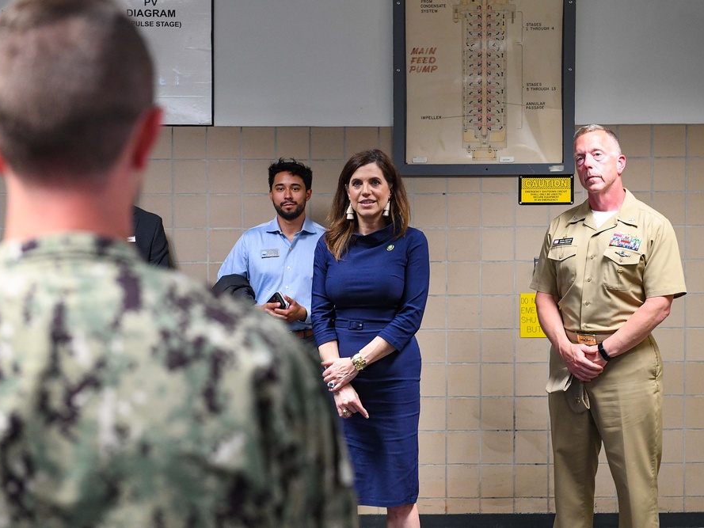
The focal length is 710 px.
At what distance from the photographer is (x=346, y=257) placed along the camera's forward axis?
9.14ft

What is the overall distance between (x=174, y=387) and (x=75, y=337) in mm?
90

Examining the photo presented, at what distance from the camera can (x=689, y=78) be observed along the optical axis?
3605mm

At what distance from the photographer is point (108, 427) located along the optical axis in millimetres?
587

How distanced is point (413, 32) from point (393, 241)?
135cm

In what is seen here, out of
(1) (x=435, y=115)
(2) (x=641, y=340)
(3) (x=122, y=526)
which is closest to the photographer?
(3) (x=122, y=526)

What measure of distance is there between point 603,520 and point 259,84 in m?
2.80

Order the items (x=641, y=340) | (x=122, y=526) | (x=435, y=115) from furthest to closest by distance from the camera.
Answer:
(x=435, y=115) > (x=641, y=340) > (x=122, y=526)

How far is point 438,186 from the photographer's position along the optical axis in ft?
11.9

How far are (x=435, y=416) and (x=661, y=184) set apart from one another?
1.65 metres

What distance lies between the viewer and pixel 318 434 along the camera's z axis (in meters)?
0.65

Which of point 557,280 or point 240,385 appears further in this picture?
point 557,280

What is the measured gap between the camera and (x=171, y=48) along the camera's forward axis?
11.8 feet

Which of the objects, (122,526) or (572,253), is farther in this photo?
(572,253)

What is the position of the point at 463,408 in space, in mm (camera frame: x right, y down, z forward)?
(569, 735, 3621)

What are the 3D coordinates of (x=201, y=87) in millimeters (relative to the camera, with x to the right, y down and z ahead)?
(-758, -889, 3592)

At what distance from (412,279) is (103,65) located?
2198 millimetres

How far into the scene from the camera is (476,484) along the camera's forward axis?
143 inches

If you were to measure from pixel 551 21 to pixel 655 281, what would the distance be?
5.21ft

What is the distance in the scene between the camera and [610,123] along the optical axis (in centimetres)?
362

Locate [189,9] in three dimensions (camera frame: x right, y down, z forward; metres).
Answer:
(-0.81, -1.28, 3.58)

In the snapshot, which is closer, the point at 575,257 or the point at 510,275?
the point at 575,257

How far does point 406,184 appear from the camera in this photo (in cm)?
362
